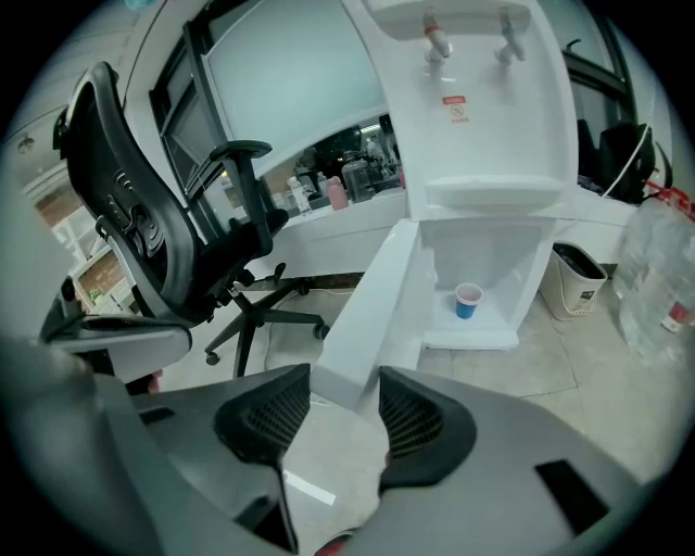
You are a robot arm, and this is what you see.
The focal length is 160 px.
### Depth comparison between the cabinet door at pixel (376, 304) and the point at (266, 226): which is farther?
The point at (266, 226)

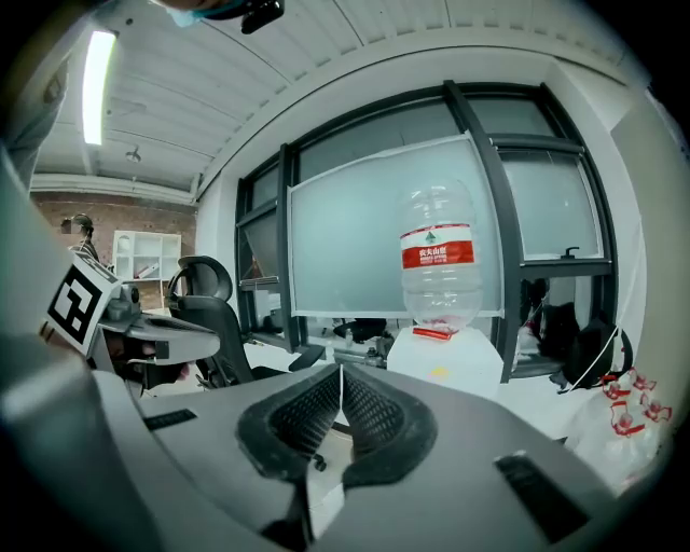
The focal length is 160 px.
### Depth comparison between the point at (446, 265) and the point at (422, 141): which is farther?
The point at (422, 141)

